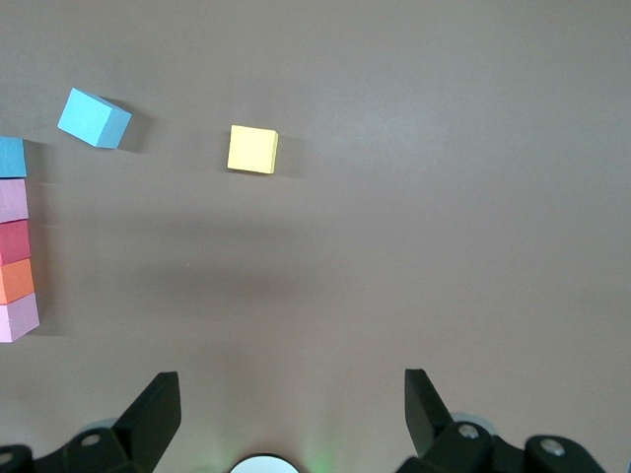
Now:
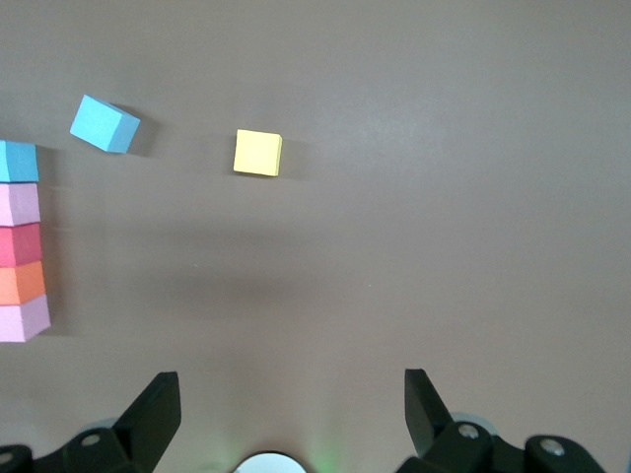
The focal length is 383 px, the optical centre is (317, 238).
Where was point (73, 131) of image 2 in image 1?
[61, 125]
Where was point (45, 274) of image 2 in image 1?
[34, 272]
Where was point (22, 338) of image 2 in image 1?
[9, 338]
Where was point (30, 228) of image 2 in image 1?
[17, 225]
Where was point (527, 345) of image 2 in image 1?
[528, 348]
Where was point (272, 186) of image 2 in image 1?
[268, 184]
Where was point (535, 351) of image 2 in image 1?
[536, 354]
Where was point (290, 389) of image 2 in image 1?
[285, 391]
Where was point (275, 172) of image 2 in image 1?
[271, 170]
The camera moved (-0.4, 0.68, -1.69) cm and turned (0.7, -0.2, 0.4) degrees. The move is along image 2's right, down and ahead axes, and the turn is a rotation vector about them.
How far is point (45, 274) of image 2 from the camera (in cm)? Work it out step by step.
In image 1: (34, 272)
Lens distortion: small
Without the rotation = (34, 272) rotated by (-0.7, 0.2, -0.4) degrees = (36, 279)
Shift in x = 36 − 45 = -9 px, too small to triangulate
Depth ≈ 64.8 cm
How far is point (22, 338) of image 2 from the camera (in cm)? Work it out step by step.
In image 1: (9, 338)
Lens distortion: small
Without the rotation = (9, 338) rotated by (-0.7, 0.2, -0.4) degrees = (11, 345)
Shift in x = 11 − 22 = -11 px
Pixels from centre = 11 − 317 = -306 px
Depth = (focal length × move right − pixels from centre × move ahead) / shift = (383 × (-0.4) − (-306) × (-1.69)) / (-11) = (-153.2 − 517.14) / (-11) = -670.34 / (-11) = 60.9 cm
